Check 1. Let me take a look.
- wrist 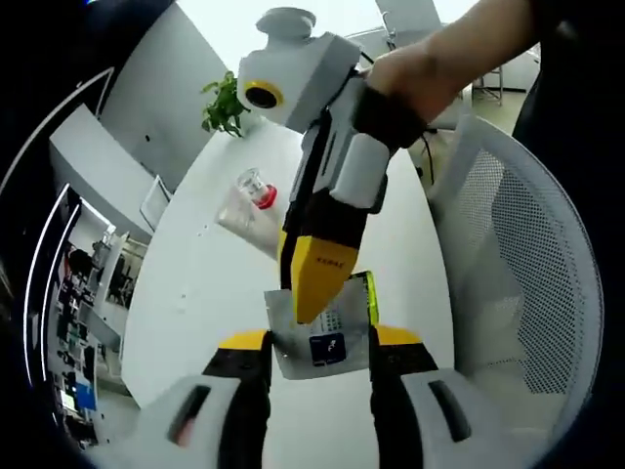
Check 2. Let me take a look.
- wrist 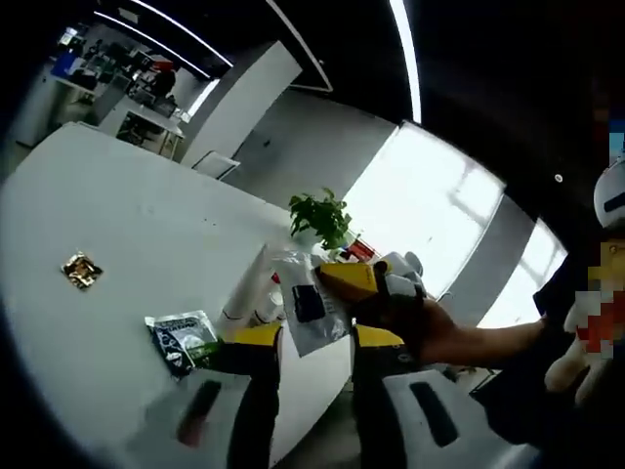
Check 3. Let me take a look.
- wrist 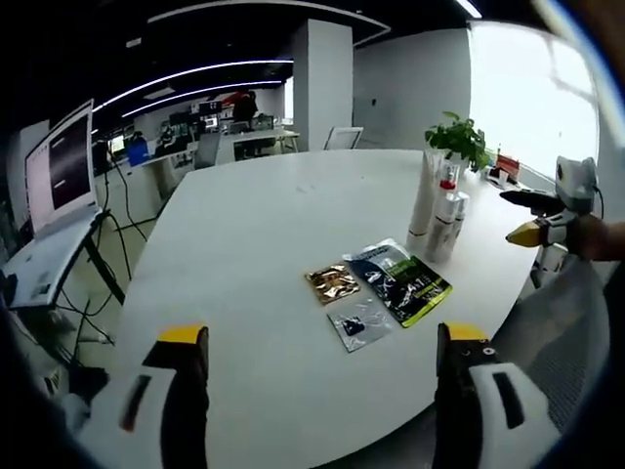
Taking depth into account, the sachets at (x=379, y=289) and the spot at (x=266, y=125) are 164.2 inches apart.
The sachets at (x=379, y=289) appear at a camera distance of 11.0 inches.
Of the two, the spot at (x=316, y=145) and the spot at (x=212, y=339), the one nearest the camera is the spot at (x=212, y=339).
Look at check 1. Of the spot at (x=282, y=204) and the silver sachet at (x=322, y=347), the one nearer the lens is the silver sachet at (x=322, y=347).
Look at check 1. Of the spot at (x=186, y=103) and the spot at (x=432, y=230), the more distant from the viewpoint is the spot at (x=186, y=103).
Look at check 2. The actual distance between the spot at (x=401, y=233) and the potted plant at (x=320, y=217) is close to 66.7 inches.
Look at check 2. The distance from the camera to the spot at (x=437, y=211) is 88.4 inches.
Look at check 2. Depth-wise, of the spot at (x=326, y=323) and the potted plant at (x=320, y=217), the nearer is the spot at (x=326, y=323).
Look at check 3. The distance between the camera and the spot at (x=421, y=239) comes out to 13.7 inches.
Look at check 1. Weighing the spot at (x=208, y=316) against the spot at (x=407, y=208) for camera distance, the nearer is the spot at (x=407, y=208).
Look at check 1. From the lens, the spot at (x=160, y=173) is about 106.1 inches away.
